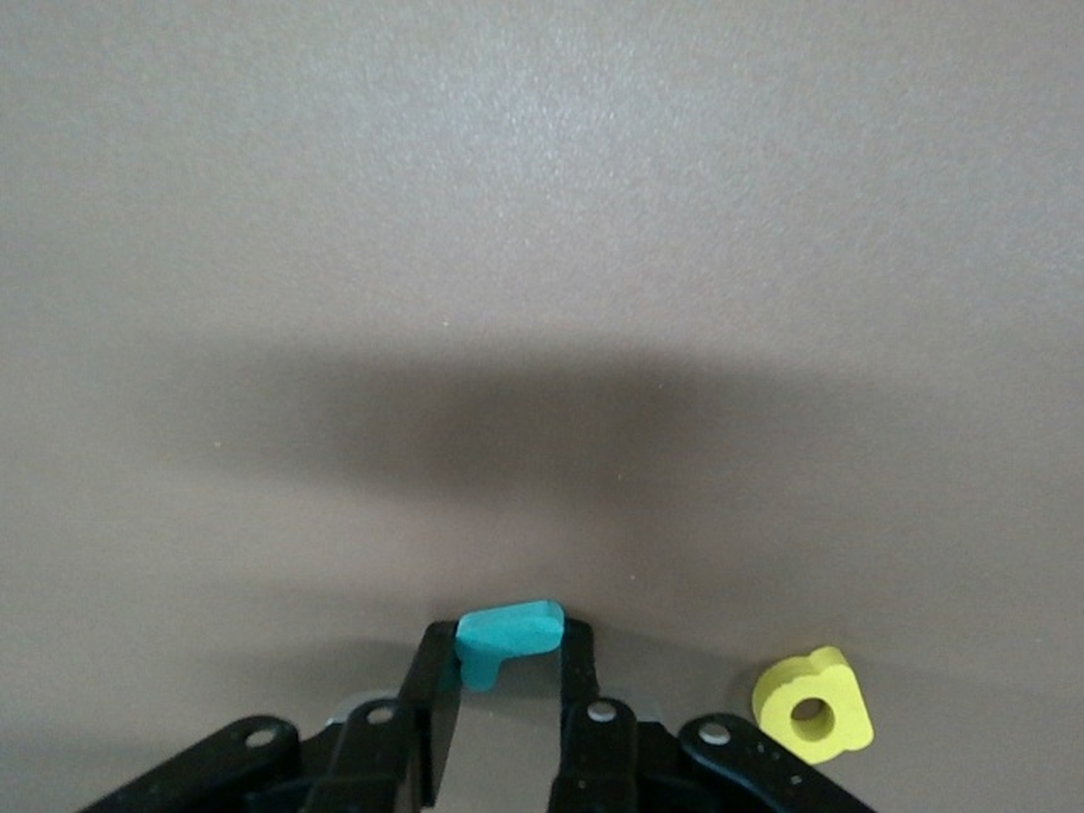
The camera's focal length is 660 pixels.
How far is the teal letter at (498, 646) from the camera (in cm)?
15.0
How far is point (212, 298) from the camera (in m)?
0.138
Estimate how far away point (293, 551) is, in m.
0.150
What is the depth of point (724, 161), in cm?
13.2
